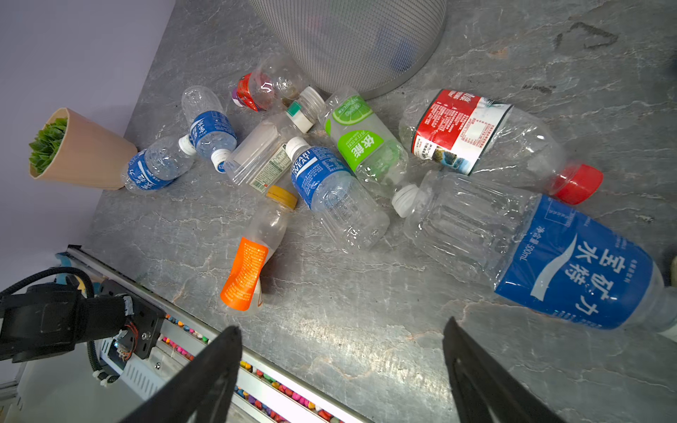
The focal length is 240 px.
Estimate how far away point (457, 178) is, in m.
0.222
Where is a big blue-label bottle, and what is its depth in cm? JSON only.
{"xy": [571, 264], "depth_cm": 17.6}
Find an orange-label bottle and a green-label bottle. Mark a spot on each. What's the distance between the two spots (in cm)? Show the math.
Orange-label bottle: at (245, 278), depth ≈ 27.7 cm
Green-label bottle: at (361, 139), depth ≈ 25.8 cm
Difference in the image plane ≈ 19.9 cm
Depth difference = 27.7 − 25.8 = 1.9 cm
Total distance = √(difference in the image plane² + depth difference²) = √(19.9² + 1.9²) = 20.0 cm
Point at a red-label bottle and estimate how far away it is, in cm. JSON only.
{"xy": [457, 132], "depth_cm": 22.5}
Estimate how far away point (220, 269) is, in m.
0.371
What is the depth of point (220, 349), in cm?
8.2
